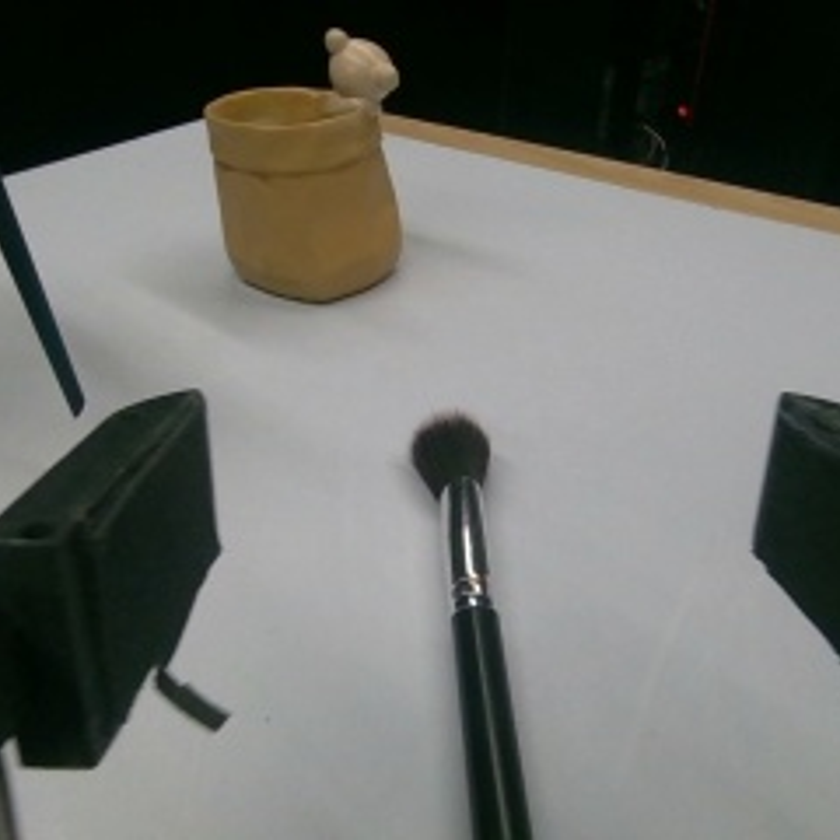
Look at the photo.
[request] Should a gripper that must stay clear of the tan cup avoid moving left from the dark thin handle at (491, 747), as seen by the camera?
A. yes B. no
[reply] A
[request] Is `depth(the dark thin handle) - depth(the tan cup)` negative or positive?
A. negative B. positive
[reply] A
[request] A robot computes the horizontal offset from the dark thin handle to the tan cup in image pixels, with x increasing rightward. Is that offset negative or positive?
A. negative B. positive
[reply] A
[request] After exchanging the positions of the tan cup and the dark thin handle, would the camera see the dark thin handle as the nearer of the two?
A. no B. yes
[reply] A
